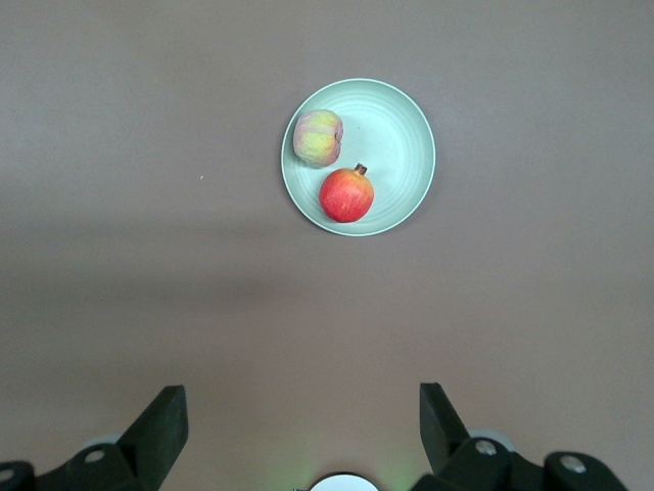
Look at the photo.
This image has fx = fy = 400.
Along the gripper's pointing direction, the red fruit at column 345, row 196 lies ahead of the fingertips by 38.6 centimeters.
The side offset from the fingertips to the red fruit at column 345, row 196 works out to 3.7 centimeters right.
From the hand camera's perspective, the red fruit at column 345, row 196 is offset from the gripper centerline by 8.4 centimeters up.
